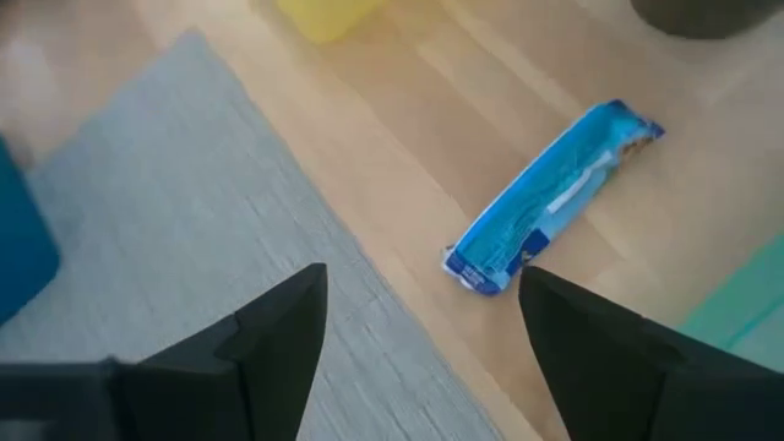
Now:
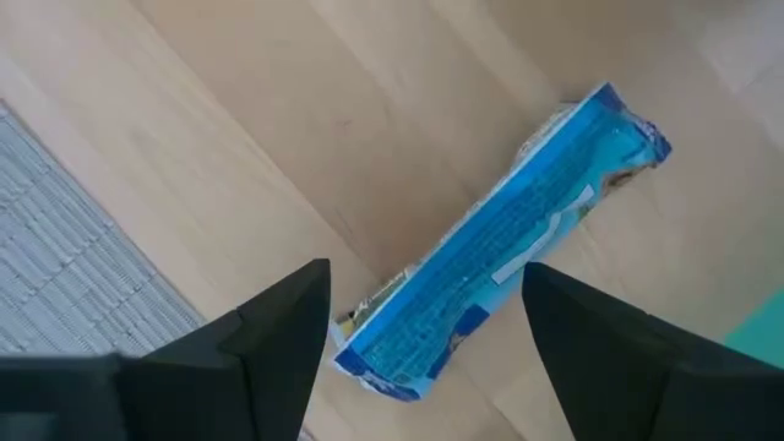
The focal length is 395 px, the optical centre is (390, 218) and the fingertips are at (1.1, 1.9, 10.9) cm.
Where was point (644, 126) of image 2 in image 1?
[643, 118]
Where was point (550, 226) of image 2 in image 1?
[584, 174]
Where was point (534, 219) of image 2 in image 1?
[571, 170]
